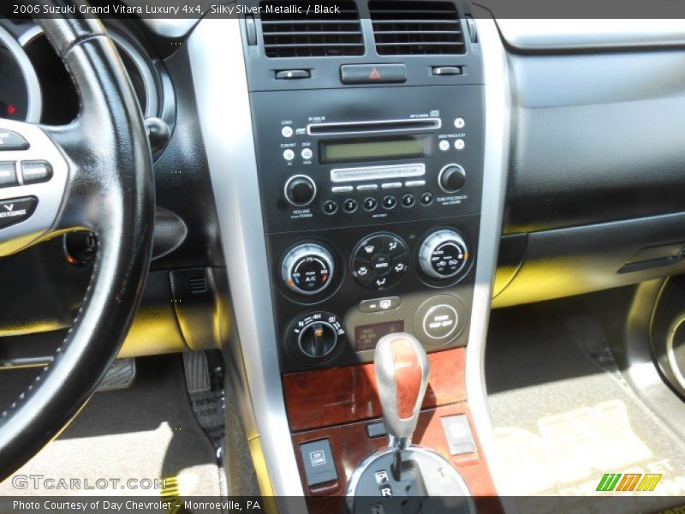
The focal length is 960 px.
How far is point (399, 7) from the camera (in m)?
0.914
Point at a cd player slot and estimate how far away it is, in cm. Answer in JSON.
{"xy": [373, 127], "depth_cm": 90.9}
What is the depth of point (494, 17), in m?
0.960
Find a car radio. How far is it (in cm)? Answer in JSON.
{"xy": [368, 156], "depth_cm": 91.4}
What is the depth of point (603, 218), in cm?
108.7
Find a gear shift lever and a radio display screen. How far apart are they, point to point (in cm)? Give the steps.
Gear shift lever: pixel (401, 390), depth ≈ 86.2 cm
Radio display screen: pixel (374, 148), depth ≈ 91.5 cm
Difference across the image ≈ 22.4 cm
Depth difference = 91.5 − 86.2 = 5.3 cm
Distance = √(difference across the image² + depth difference²) = √(22.4² + 5.3²) = 23.0 cm
